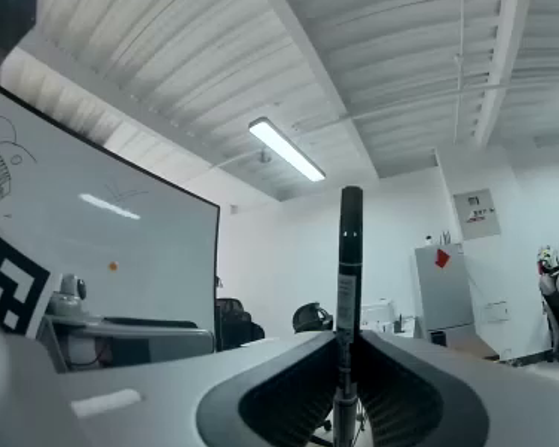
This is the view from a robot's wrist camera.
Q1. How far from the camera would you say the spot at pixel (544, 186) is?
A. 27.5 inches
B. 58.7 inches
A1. B

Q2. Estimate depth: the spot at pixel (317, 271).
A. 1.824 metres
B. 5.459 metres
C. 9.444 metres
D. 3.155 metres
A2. D

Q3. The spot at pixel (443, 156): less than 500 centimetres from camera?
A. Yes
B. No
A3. A

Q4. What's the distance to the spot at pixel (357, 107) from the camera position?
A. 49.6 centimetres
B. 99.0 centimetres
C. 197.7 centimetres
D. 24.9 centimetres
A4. C

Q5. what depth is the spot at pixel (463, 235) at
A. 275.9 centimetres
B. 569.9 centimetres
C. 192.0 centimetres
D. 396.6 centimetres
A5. C

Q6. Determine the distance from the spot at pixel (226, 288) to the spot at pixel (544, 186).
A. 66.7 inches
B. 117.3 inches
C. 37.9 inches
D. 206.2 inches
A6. D

